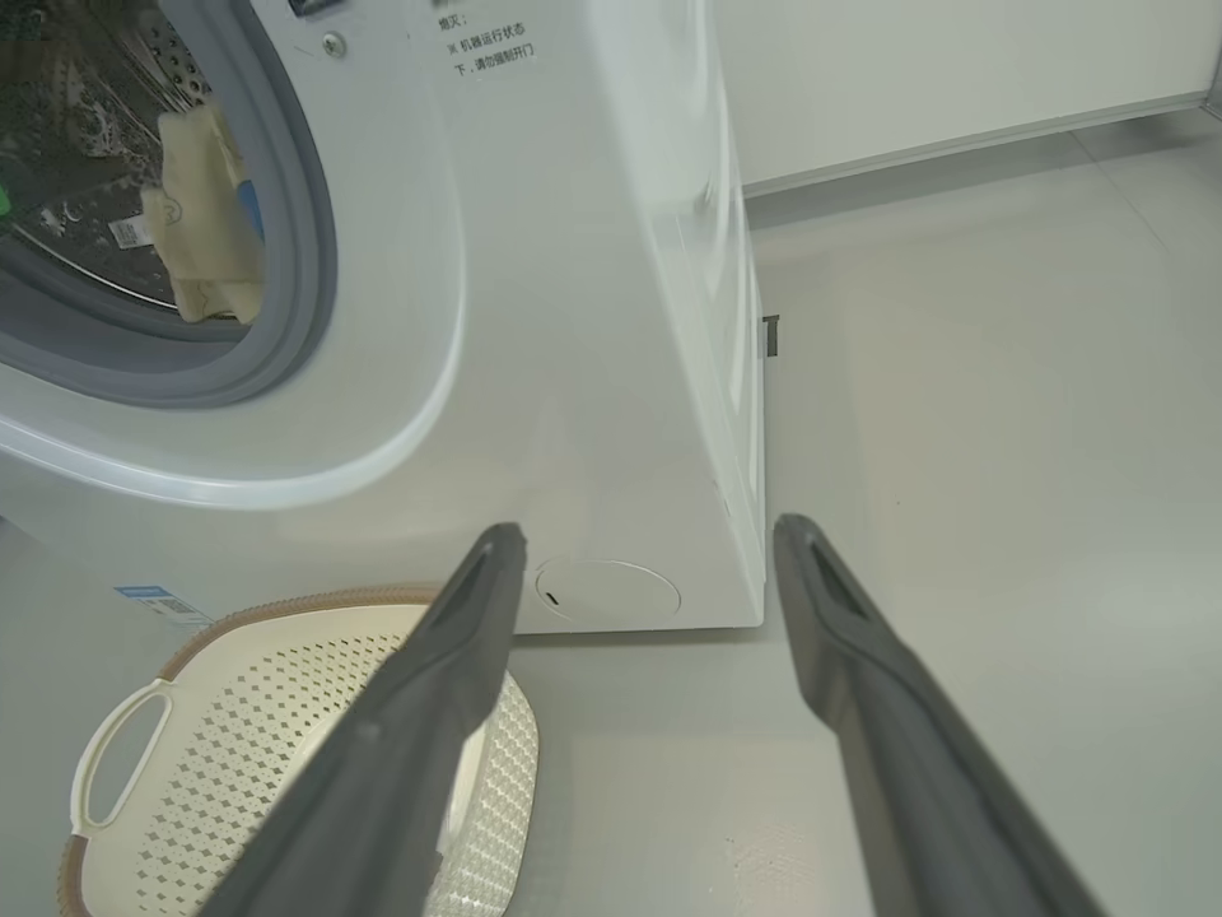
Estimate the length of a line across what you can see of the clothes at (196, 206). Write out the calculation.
Real span ≈ 12.4 cm
Endpoints: (176, 113), (221, 313)
Span in pixels = √((221 - 176)² + (313 - 113)²) = 205 px
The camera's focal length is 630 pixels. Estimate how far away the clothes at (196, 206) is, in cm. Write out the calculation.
Distance = focal length × real span / span in pixels = 630 × 12.4 / 205 = 38.1 cm
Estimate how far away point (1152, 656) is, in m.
0.42
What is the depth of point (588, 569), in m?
0.44
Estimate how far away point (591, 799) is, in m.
0.45
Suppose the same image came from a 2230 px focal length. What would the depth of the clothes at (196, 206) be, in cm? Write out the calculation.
Distance = focal length × real span / span in pixels = 2230 × 12.4 / 205 = 134.9 cm
